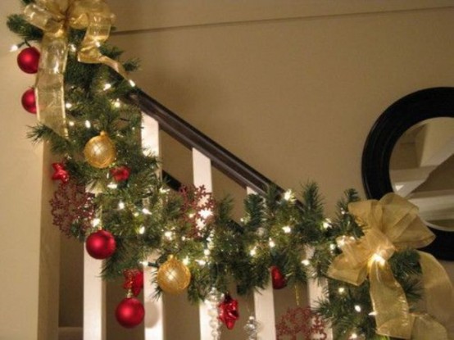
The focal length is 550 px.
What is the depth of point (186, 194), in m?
1.22
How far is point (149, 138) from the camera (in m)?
1.32
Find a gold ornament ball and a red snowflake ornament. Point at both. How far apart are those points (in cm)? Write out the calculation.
Gold ornament ball: at (173, 276), depth ≈ 114.8 cm
Red snowflake ornament: at (72, 209), depth ≈ 121.1 cm
Offset in the image plane ≈ 26.3 cm
Depth offset = 121.1 - 114.8 = 6.3 cm
Distance = √(offset in the image plane² + depth offset²) = √(26.3² + 6.3²) = 27.0 cm
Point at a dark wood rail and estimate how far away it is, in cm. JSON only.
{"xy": [201, 143], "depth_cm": 130.7}
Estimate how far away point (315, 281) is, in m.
1.24
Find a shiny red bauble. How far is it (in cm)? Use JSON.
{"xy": [129, 312], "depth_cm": 116.4}
